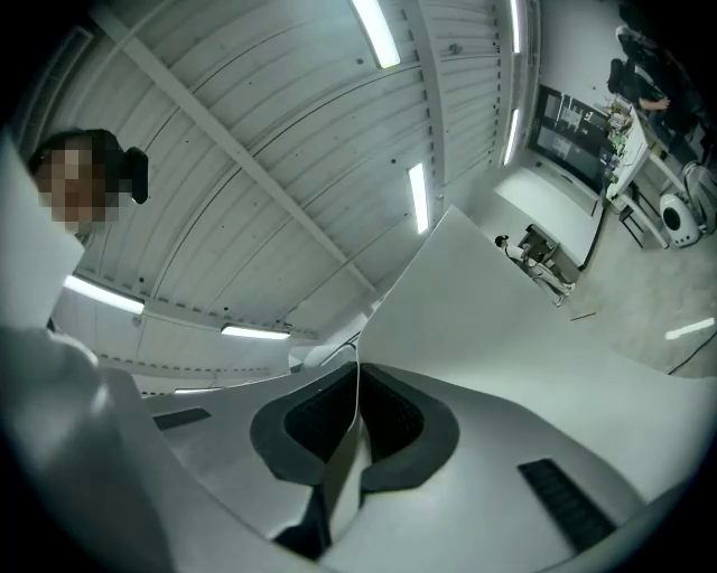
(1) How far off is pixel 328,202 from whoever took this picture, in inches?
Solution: ~74.1 inches
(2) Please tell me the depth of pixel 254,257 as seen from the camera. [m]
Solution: ~1.852 metres
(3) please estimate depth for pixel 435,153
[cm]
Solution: ~204.3 centimetres
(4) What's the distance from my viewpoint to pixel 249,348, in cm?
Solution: ~302.6 centimetres
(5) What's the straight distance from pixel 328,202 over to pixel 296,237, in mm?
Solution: ~593 millimetres
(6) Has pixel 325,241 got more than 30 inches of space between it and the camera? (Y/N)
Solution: Y
